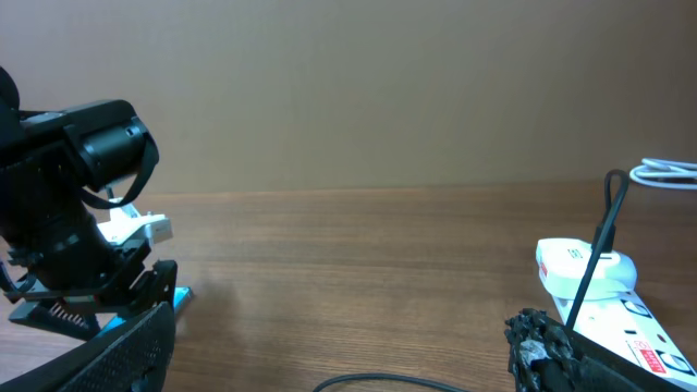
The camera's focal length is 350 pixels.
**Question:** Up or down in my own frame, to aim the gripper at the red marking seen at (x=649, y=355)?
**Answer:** Move the gripper down.

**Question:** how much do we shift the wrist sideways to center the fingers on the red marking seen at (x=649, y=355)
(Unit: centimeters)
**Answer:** 21.7 centimeters to the right.

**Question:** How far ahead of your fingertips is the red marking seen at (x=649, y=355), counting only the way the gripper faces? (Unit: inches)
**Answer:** The red marking seen at (x=649, y=355): 4.3 inches.

